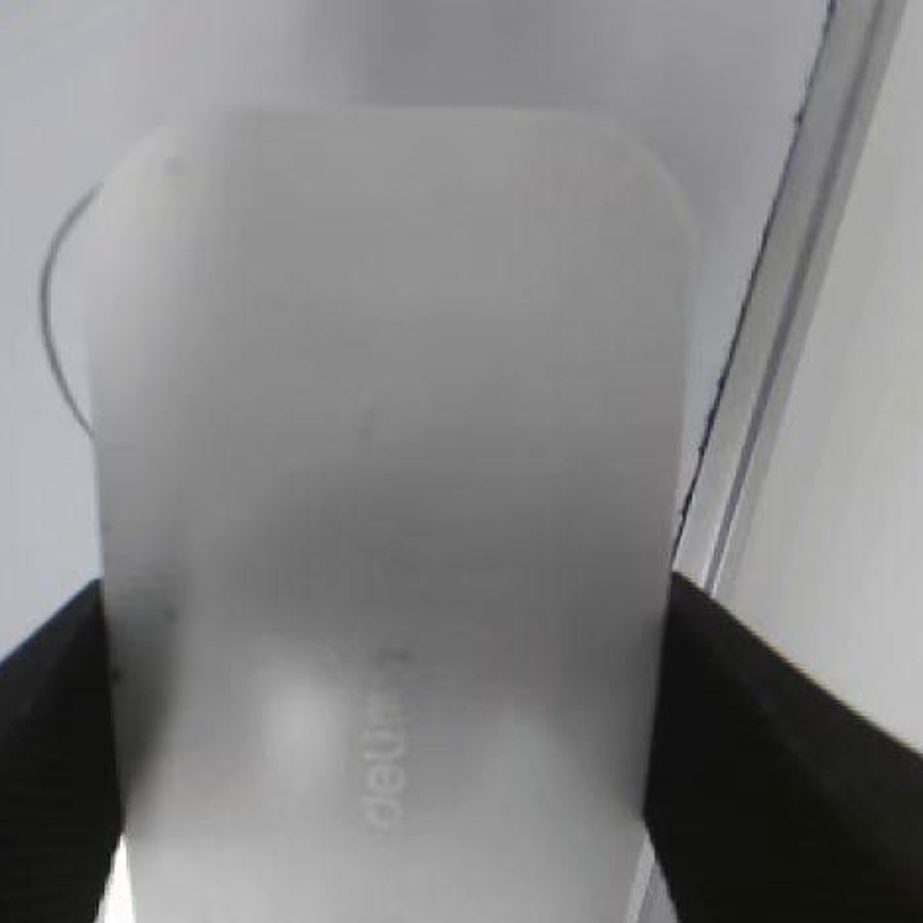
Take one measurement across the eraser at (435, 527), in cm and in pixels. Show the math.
Physical size ≈ 6.0 cm
Edge pixels: (101, 527), (669, 527)
Size in pixels = 669 - 101 = 568 px
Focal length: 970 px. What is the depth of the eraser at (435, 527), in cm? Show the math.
Distance from the camera = focal length · physical size / size in pixels = 970 · 6.0 / 568 = 10.2 cm
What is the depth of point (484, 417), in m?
0.100
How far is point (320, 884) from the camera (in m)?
0.112
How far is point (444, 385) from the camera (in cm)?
9.9
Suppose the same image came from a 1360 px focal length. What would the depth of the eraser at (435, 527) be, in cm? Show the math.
Distance from the camera = focal length · physical size / size in pixels = 1360 · 6.0 / 568 = 14.4 cm
